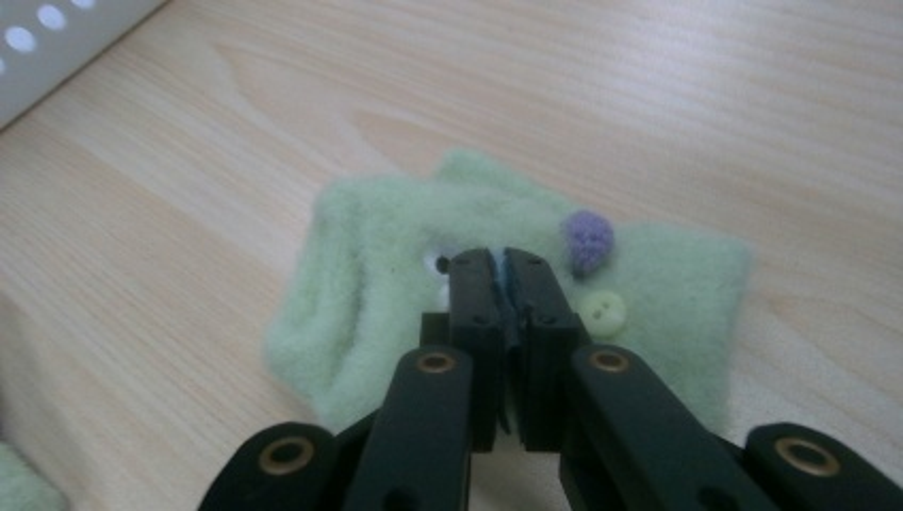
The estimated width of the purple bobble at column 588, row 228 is 0.010m.
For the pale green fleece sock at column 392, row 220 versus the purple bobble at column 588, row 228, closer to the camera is the purple bobble.
